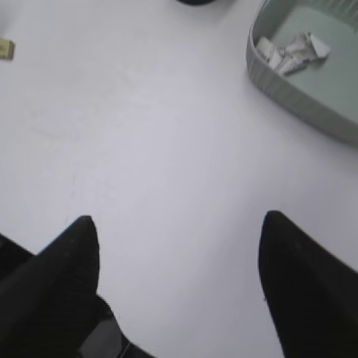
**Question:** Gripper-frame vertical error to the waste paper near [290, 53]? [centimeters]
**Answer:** up: 1.6 cm

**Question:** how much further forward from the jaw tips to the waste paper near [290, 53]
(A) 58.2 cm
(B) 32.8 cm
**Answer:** B

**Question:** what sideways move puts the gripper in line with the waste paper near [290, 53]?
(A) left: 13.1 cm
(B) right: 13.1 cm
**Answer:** B

